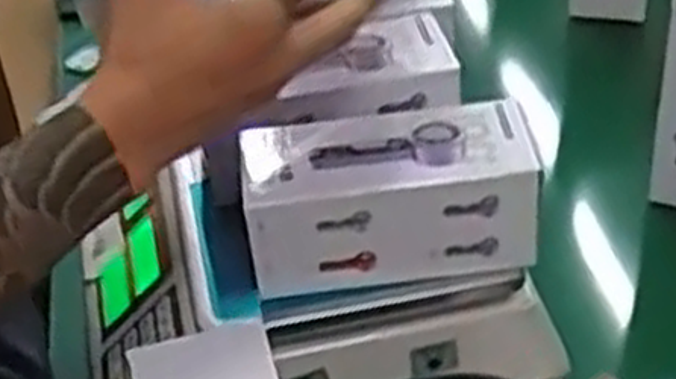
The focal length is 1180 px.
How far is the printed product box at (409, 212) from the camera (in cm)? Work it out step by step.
Edge pixels: (243, 214), (541, 176)
Physical size ≈ 17.5 cm
Size in pixels = sqrt((541 - 243)^2 + (214 - 176)^2) = 300 px
Distance = focal length * physical size / size in pixels = 1180 * 17.5 / 300 = 68.8 cm
